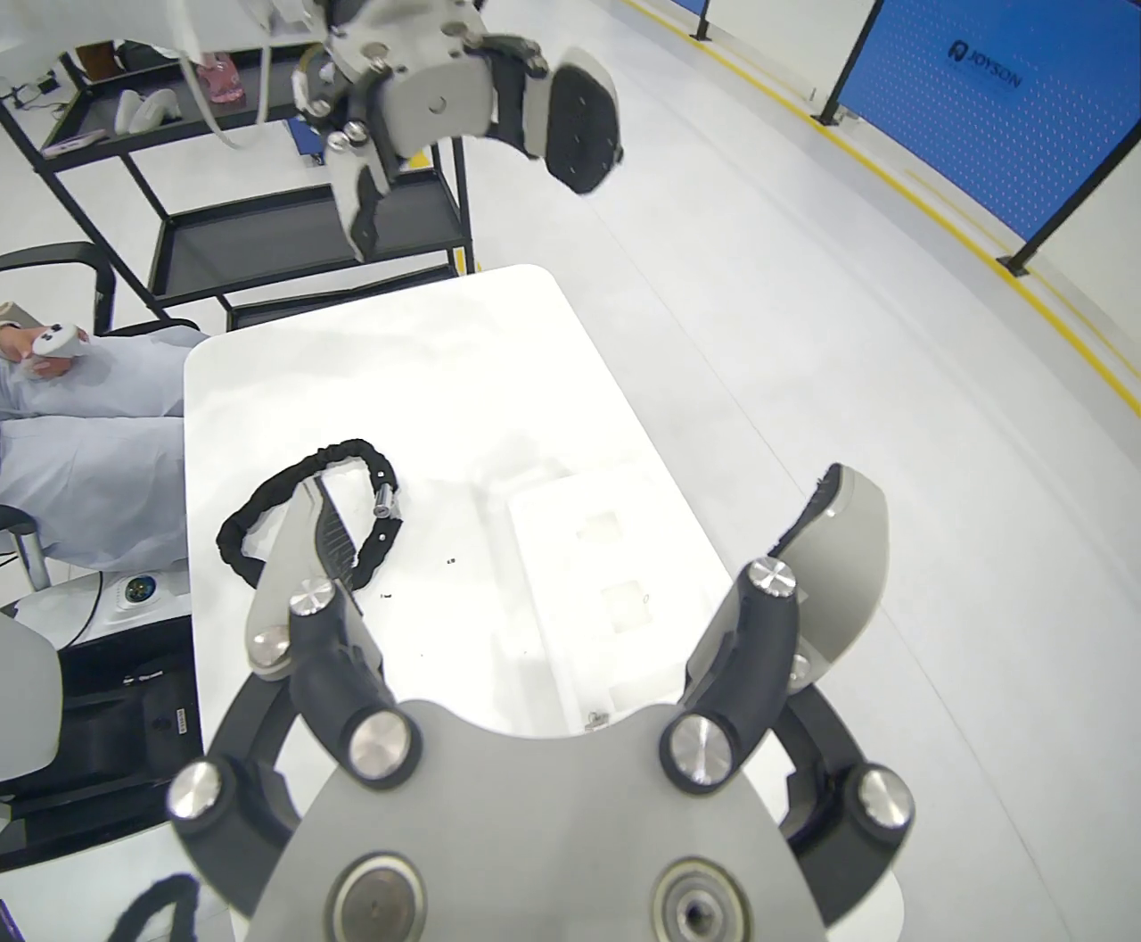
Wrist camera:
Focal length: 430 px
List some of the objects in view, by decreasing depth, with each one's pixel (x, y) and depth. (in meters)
black utility cart: [217, 252], 1.011 m
pink object: [218, 70], 0.741 m

